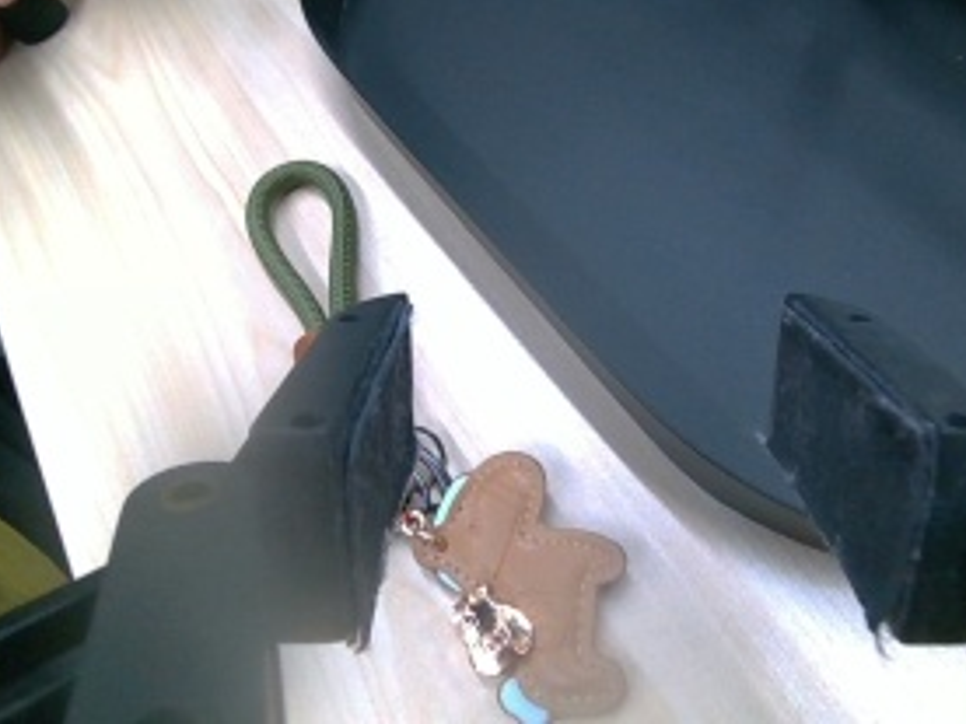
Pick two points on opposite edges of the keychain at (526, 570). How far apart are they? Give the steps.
True size ≈ 3.6 cm
Edge pixels: (454, 609), (593, 536)
Size in pixels = √((593 − 454)² + (609 − 536)²) = 157 px
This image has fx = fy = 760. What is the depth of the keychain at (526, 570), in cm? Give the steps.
Distance from the camera = focal length × true size / size in pixels = 760 × 3.6 / 157 = 17.4 cm
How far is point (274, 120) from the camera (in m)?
0.26
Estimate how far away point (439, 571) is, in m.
0.17
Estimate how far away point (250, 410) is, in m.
0.21
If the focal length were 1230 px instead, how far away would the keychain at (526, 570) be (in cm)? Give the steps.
Distance from the camera = focal length × true size / size in pixels = 1230 × 3.6 / 157 = 28.2 cm
